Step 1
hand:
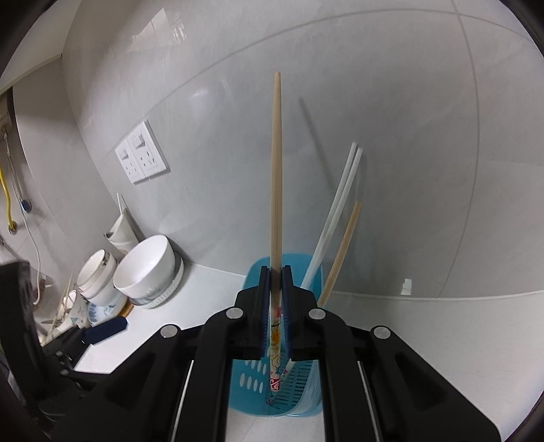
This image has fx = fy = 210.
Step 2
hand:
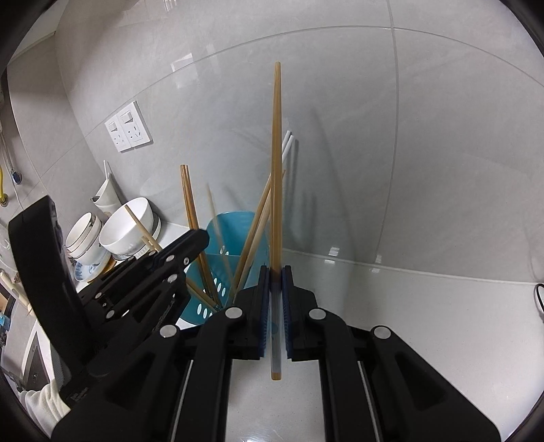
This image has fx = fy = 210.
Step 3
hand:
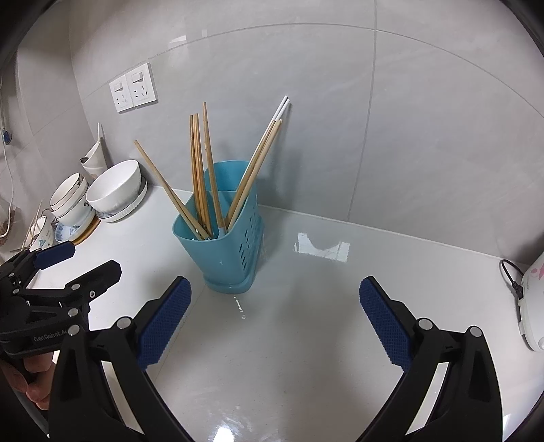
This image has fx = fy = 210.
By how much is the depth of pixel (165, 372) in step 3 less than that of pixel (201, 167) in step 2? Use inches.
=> 4.0 inches
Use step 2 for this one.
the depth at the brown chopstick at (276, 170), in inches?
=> 5.0 inches
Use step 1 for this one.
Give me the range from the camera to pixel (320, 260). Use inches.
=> 7.5 inches
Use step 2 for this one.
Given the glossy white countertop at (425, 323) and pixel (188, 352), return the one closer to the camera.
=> pixel (188, 352)
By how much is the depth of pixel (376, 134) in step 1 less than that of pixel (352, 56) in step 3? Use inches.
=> 1.6 inches
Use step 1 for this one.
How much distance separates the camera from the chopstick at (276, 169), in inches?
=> 5.1 inches
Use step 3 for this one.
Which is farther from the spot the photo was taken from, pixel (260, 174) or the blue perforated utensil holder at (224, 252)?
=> pixel (260, 174)
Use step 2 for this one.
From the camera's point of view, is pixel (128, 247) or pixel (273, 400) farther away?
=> pixel (128, 247)
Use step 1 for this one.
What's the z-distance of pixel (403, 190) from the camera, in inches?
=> 6.5 inches
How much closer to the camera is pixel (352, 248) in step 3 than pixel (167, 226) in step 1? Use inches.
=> 2.6 inches
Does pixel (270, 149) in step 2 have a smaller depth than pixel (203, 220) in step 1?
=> yes
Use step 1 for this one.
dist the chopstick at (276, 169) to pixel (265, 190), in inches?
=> 4.3 inches
